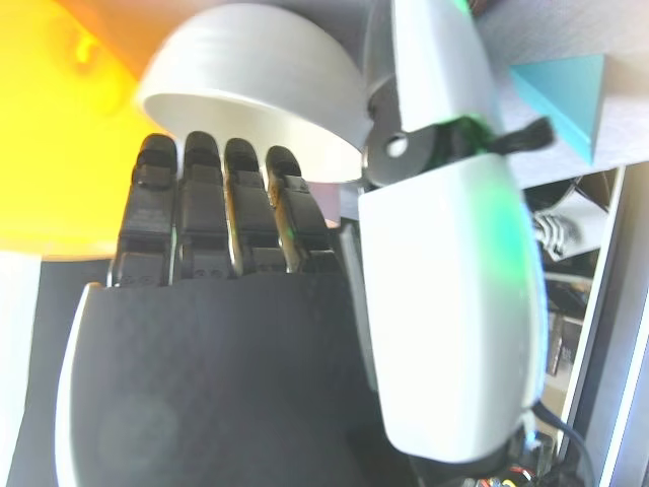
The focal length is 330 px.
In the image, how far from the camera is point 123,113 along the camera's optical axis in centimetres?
21.4

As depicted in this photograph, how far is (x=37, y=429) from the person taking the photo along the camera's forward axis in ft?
1.73

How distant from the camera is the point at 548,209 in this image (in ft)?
3.34

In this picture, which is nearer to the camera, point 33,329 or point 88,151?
point 88,151

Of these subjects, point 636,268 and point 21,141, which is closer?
point 21,141

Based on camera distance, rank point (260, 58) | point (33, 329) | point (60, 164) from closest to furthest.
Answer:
point (260, 58) < point (60, 164) < point (33, 329)

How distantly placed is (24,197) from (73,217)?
0.03 m

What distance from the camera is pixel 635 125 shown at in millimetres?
188

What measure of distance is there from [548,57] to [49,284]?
748 millimetres

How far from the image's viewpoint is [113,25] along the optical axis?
17.6cm

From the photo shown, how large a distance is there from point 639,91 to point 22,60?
32.1 cm

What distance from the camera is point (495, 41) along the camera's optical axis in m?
0.15

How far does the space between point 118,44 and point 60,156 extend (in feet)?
0.26

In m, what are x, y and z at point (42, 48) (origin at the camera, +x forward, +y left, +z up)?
(0.161, 0.152, 0.114)

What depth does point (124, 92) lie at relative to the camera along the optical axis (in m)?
0.21

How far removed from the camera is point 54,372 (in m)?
0.55

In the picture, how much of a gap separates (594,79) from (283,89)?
142 mm

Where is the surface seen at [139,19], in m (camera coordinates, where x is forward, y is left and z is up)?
(0.170, 0.103, 0.134)

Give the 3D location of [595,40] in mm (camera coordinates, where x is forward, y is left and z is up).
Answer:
(133, -119, 98)

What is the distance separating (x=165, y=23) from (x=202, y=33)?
0.07 metres

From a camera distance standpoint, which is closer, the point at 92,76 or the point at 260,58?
the point at 260,58

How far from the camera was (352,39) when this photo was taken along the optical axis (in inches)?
6.33

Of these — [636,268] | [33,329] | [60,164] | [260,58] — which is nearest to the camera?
[260,58]
